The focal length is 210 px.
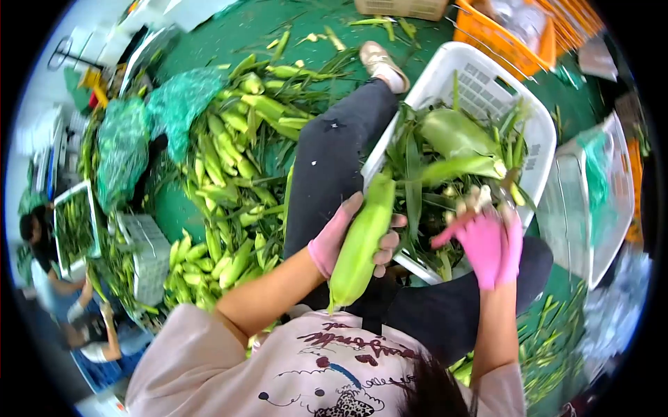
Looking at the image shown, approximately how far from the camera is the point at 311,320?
282 millimetres

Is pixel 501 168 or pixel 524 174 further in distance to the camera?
pixel 524 174

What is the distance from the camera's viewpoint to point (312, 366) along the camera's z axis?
0.162 metres

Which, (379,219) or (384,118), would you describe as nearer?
(379,219)

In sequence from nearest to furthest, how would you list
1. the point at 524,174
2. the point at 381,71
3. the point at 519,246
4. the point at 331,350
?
1. the point at 331,350
2. the point at 519,246
3. the point at 524,174
4. the point at 381,71

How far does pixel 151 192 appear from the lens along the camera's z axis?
0.946m

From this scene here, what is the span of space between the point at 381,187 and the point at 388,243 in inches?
3.11

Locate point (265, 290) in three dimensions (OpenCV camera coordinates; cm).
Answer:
(-10.4, 13.6, 31.0)

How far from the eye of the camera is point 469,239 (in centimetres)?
28.6

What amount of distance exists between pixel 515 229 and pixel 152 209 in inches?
59.64

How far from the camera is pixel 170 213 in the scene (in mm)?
915

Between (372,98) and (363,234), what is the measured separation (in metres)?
0.400

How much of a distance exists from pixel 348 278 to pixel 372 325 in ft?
0.346

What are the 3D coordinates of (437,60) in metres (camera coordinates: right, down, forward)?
(0.269, -0.365, 0.397)

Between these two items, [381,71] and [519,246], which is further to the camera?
[381,71]

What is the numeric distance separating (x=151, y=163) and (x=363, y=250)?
1351 millimetres

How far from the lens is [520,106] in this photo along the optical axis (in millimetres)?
407

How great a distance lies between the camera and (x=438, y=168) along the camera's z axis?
32.5 centimetres

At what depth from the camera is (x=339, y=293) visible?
27.1 centimetres

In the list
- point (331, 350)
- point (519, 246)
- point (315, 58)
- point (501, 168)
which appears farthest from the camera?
point (315, 58)

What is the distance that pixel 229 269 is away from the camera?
2.326ft

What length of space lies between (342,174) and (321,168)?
39mm

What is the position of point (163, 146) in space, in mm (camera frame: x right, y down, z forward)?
(-944, -331, 896)
